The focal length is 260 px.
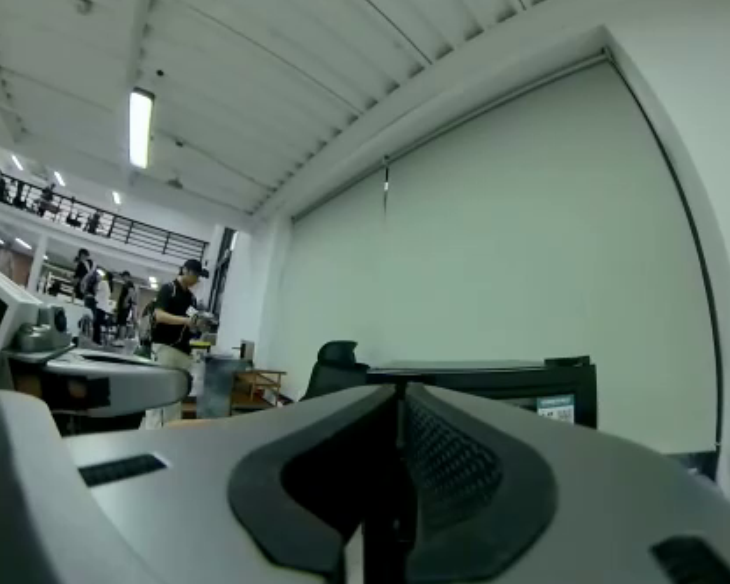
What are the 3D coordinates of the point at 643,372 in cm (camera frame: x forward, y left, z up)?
(66.4, -101.2, -35.2)

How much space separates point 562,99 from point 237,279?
4621 millimetres

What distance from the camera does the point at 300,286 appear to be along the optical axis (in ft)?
9.247

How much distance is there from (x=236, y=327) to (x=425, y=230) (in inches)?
131.90

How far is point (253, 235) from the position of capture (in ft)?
13.113

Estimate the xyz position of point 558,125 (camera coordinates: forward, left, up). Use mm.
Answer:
(974, -991, 853)

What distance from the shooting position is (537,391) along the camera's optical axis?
356 millimetres

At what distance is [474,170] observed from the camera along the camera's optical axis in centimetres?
137.0

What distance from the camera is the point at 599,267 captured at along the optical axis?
82.9 centimetres

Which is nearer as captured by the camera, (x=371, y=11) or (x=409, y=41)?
(x=371, y=11)

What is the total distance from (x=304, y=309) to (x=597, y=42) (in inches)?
120.19

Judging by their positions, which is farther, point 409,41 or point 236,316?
point 236,316

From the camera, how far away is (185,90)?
1710 millimetres

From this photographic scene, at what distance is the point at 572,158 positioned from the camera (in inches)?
36.32

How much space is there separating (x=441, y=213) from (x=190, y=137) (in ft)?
8.897

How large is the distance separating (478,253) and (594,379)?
41.61 inches

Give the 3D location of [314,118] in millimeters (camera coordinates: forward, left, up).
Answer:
(2049, 489, 1509)

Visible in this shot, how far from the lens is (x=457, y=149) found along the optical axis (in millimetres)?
1492

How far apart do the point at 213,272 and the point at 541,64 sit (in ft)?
28.321

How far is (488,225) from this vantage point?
1267mm

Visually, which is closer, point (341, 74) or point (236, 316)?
point (341, 74)

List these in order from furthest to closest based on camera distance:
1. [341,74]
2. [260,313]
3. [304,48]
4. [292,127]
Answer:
[260,313] → [292,127] → [341,74] → [304,48]

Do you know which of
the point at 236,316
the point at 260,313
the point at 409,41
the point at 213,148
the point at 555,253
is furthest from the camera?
the point at 236,316
